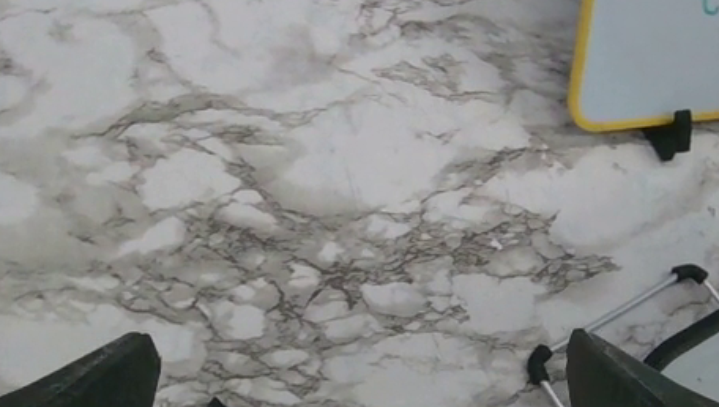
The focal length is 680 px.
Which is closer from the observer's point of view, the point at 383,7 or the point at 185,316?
the point at 185,316

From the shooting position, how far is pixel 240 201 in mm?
426

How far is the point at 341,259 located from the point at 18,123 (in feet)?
0.685

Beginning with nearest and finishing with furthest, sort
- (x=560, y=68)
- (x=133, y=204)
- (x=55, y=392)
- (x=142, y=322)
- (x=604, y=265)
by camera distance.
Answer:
(x=55, y=392), (x=142, y=322), (x=133, y=204), (x=604, y=265), (x=560, y=68)

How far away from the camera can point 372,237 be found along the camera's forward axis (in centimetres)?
43.3

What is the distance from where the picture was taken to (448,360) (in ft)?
1.321

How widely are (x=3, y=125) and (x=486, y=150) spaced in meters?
0.308

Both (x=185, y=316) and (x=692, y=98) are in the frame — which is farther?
(x=692, y=98)

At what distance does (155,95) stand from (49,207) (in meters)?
0.099

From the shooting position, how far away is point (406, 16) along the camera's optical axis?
0.529m

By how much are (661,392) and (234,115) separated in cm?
38.4

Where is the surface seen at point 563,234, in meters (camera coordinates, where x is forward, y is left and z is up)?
(0.464, -0.141, -0.021)

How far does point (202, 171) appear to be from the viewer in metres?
0.431

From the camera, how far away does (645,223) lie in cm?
48.3

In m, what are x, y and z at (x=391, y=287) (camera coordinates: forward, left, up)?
(0.418, -0.020, -0.052)

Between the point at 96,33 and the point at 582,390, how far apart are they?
42.2 centimetres

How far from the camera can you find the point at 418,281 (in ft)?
1.391

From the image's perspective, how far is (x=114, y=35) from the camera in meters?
0.466

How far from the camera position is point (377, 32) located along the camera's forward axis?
0.516 m

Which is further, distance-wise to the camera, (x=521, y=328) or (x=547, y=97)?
(x=547, y=97)

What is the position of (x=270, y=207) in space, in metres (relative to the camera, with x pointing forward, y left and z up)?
(0.428, 0.055, -0.003)

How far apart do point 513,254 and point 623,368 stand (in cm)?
33.9

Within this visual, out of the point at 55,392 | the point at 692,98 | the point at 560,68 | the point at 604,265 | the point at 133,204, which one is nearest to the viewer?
the point at 55,392
